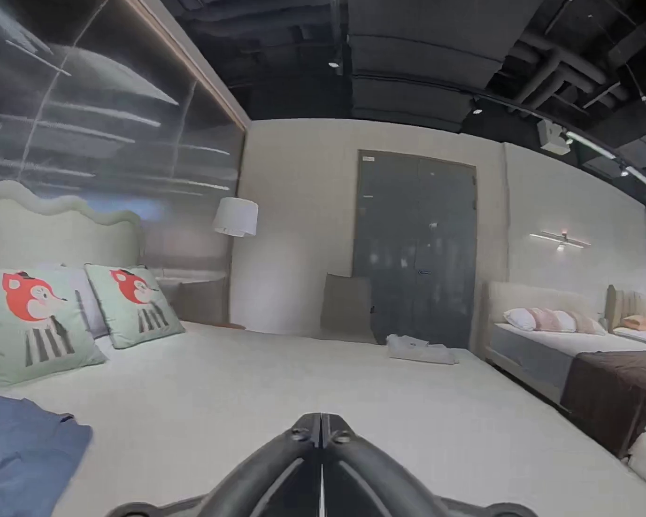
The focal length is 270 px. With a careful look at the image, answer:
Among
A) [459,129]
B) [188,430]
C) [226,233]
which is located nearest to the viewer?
[188,430]

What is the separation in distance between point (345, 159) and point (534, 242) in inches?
99.31

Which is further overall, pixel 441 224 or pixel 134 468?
pixel 441 224

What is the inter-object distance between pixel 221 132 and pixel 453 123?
2633 millimetres

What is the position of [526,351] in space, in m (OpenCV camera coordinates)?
(1.722, 0.719, 1.724)

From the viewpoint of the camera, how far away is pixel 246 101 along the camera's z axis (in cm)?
323.4

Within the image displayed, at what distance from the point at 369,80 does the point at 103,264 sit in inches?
106.77

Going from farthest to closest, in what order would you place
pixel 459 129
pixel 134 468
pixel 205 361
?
pixel 459 129 → pixel 205 361 → pixel 134 468

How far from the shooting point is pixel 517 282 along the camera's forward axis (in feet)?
8.64

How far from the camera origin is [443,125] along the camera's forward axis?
283.1cm

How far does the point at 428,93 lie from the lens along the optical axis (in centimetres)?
234.2

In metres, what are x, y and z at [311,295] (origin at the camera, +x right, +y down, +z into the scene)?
(-0.131, 0.396, 2.881)

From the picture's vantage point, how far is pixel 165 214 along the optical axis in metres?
1.84

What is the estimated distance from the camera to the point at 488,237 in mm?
2764

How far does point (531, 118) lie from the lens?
2.83 metres

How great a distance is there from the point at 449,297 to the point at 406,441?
2652mm

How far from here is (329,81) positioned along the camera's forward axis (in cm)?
310.6

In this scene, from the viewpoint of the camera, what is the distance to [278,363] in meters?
0.88

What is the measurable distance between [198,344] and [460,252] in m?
2.79

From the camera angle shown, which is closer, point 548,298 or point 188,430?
point 188,430

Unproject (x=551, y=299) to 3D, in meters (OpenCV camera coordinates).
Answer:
(2.703, 0.370, 2.367)

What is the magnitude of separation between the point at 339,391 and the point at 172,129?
2205 millimetres
